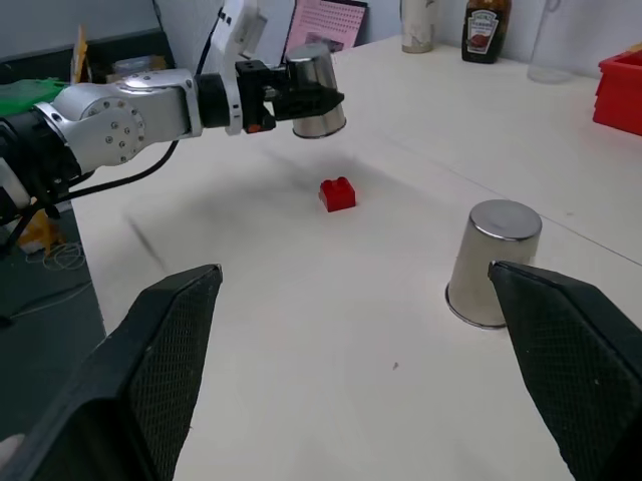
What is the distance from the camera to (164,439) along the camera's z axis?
66 mm

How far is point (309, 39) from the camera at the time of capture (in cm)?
123.3

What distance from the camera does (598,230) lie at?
14.28 inches

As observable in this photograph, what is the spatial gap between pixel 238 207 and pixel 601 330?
1.272 feet

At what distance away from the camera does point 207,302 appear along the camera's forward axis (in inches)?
3.62

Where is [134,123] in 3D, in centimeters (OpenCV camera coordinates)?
(-14.9, -9.6, 32.5)

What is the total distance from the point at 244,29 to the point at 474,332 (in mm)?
301

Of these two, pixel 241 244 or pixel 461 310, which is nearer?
pixel 461 310

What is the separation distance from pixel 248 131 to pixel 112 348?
343 mm

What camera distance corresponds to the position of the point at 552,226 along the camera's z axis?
37.2 cm

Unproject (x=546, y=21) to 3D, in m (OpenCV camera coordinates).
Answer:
(0.353, -0.335, 0.599)

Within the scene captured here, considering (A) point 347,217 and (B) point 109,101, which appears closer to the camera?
(B) point 109,101

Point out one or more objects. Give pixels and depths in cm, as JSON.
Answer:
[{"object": "red block", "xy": [338, 193], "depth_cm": 40.6}]

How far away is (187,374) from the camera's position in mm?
76

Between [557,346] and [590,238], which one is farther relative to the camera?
[590,238]

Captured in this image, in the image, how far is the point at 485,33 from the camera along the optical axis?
694 millimetres

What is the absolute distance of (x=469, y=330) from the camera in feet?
0.951

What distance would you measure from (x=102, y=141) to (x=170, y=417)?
30.5 centimetres
